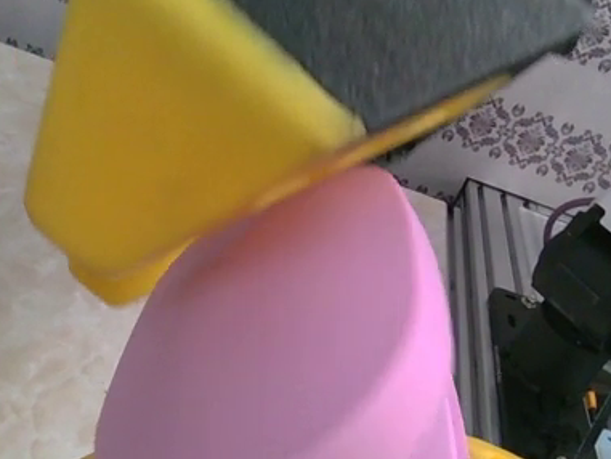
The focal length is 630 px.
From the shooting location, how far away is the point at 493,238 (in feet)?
2.20

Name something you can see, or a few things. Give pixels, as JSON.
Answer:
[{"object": "case", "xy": [278, 389]}]

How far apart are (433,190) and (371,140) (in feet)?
2.39

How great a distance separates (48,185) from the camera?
7.4 centimetres

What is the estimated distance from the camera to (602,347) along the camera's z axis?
42.6 centimetres

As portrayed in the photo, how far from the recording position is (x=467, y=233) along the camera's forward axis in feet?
2.20

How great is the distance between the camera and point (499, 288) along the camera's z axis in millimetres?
585

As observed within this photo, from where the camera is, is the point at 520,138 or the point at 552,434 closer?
the point at 552,434

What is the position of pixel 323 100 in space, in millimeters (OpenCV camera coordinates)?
(2, -13, 64)

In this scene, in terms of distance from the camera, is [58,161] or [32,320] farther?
[32,320]

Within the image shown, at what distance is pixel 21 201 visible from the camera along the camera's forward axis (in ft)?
1.63

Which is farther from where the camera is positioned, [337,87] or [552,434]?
[552,434]

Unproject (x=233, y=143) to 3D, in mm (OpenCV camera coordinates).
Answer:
(-7, -9, 66)

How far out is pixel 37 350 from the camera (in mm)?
390

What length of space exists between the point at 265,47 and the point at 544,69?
692 millimetres

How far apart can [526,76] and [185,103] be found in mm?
692

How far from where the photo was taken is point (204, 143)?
6.7 centimetres

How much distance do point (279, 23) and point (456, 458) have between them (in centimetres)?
5.5
